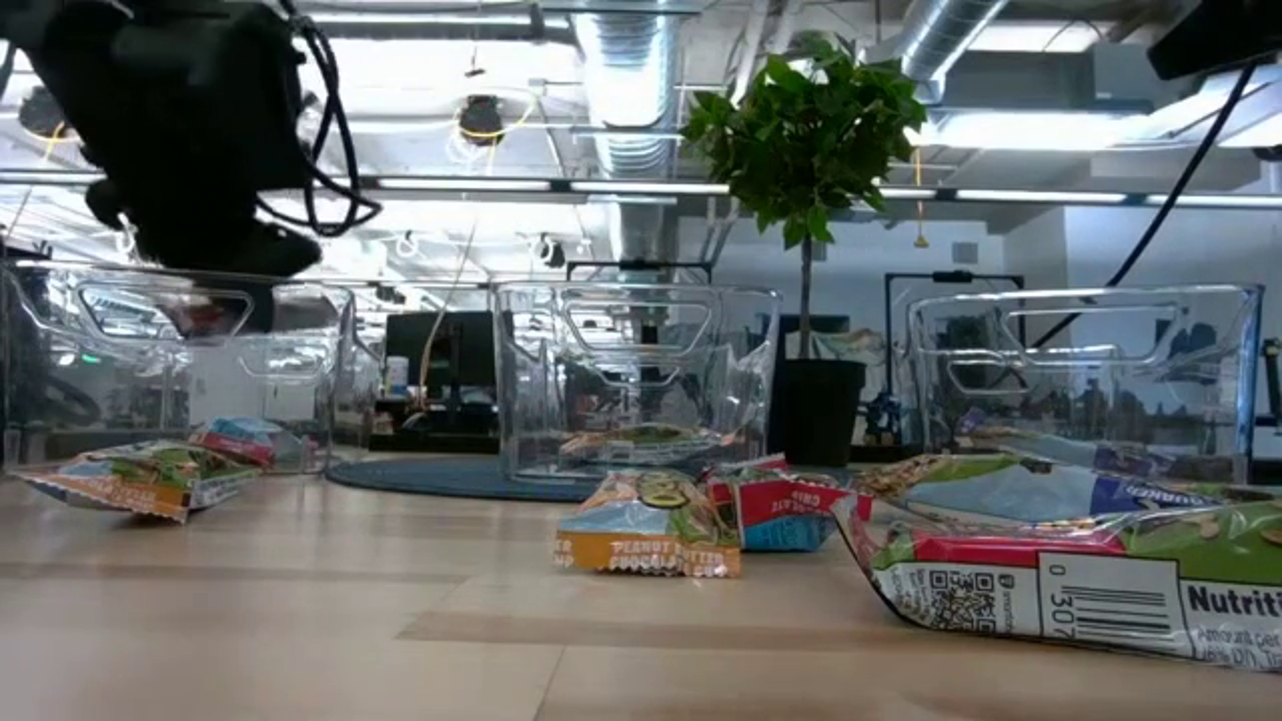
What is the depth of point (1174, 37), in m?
0.185
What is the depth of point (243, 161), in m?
0.414
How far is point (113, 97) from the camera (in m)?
0.344
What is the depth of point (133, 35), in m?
0.321
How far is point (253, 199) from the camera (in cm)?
42.3
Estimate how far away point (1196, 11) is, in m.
0.183
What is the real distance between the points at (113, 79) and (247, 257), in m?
0.106
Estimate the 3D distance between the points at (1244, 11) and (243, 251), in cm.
44.6
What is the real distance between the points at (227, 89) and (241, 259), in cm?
9.6
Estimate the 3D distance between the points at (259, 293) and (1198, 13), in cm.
43.4
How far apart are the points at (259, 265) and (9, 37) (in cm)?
16.1
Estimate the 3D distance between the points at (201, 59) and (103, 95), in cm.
7.9
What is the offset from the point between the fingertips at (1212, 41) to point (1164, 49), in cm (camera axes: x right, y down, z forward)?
0.0, -0.5, 1.5
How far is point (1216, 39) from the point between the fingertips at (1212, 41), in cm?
2.0
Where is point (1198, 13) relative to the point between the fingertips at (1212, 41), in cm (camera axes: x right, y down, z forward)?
0.7, -1.4, 1.3
